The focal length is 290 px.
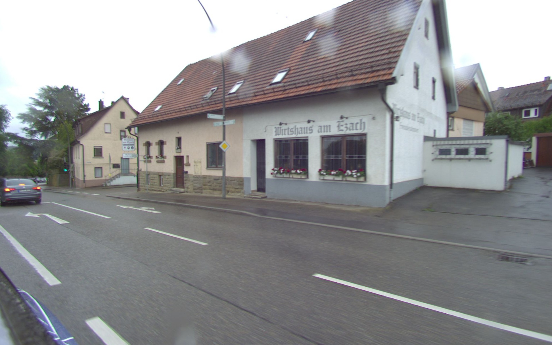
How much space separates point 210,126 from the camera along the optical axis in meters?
16.9

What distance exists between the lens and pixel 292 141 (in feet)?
49.3

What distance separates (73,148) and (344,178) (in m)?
44.6

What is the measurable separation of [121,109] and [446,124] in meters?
35.2

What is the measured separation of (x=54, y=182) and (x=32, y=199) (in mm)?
39382

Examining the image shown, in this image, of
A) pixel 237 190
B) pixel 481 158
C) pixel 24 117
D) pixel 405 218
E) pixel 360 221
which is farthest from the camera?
pixel 24 117

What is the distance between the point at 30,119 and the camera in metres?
50.9

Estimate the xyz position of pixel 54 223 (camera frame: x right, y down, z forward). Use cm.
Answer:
(-696, 162, 919)

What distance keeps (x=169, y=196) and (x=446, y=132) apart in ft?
57.4

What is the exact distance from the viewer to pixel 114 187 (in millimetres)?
34428

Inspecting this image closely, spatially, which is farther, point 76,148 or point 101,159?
point 76,148

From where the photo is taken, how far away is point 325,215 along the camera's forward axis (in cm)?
962

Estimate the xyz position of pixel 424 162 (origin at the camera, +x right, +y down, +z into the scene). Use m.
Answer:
(7.36, -0.40, 13.82)

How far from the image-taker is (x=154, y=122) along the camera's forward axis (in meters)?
20.3

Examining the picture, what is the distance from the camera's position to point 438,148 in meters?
13.5

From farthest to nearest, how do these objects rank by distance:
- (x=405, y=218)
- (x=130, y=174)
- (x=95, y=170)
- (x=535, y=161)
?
(x=130, y=174) → (x=95, y=170) → (x=535, y=161) → (x=405, y=218)

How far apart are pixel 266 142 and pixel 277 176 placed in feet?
5.76

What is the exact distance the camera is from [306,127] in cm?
1233

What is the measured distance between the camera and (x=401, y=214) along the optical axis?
357 inches

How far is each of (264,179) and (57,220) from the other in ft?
30.4

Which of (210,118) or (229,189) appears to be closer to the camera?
(229,189)

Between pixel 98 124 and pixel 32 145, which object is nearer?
pixel 98 124

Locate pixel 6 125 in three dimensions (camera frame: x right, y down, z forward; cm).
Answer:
(-5881, -987, 6356)
